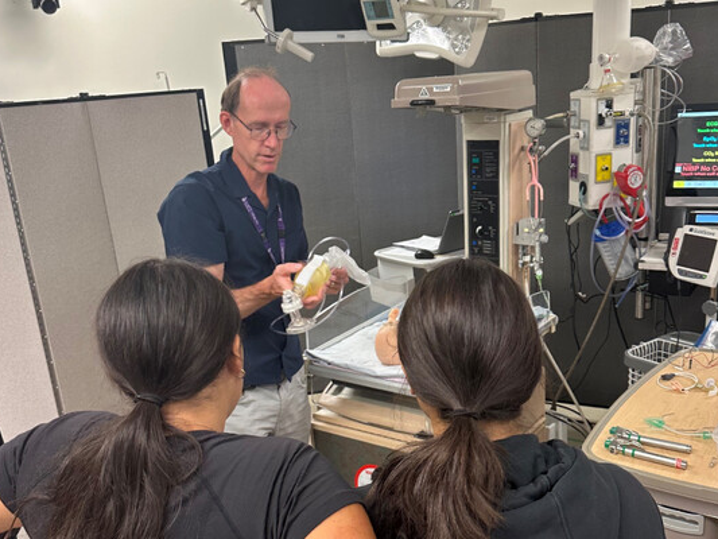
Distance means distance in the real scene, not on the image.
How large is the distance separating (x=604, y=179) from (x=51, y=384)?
229 centimetres

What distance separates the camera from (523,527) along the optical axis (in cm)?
91

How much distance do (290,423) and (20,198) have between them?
4.15 feet

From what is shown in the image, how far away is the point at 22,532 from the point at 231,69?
223cm

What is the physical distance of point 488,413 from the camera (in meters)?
1.00

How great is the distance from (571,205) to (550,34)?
0.83 meters

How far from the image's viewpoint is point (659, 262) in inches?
110

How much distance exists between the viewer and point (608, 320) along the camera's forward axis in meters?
3.39

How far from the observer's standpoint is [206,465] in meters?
0.96

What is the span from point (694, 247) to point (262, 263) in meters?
1.65

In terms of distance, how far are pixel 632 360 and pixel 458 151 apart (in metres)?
1.62

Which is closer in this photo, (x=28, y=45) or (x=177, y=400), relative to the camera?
(x=177, y=400)

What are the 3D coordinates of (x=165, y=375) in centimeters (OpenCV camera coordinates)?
(-29, 16, 102)

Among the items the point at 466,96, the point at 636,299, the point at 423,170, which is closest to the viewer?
the point at 466,96

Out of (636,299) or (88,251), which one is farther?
(636,299)

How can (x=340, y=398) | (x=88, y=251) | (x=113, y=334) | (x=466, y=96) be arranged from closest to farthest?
(x=113, y=334) → (x=466, y=96) → (x=340, y=398) → (x=88, y=251)

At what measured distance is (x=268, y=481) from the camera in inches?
36.6

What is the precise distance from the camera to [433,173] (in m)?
3.83

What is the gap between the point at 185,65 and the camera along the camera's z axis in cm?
411

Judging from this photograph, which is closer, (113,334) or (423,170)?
(113,334)

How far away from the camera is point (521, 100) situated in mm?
1999

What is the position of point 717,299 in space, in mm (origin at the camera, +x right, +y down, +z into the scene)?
(1674, 142, 3120)

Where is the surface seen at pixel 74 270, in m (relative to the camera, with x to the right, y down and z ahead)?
(-1.09, 0.00, 2.63)
